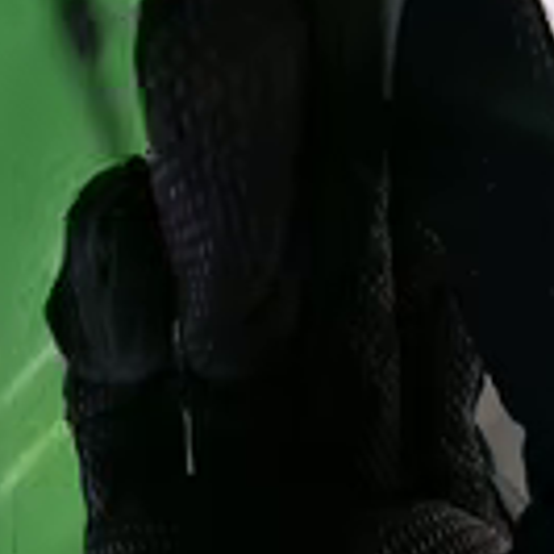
Prompt: Is the surface at [18, 56] nearer than 87 cm to the camera or not? Yes or no?
Response: No

Prompt: What is the true 3D distance from the surface at [56, 506] to the surface at [64, 172]?
Response: Around 50.8 cm

Prompt: Between the surface at [18, 56] and the surface at [6, 518], how far is it?
Response: Around 66.7 cm

Prompt: From this vantage point, how far off is the surface at [22, 260]?
Response: Around 117.7 cm

Prompt: What distance is there between the surface at [18, 72] and the surface at [6, 6]?
Response: Around 8.9 cm

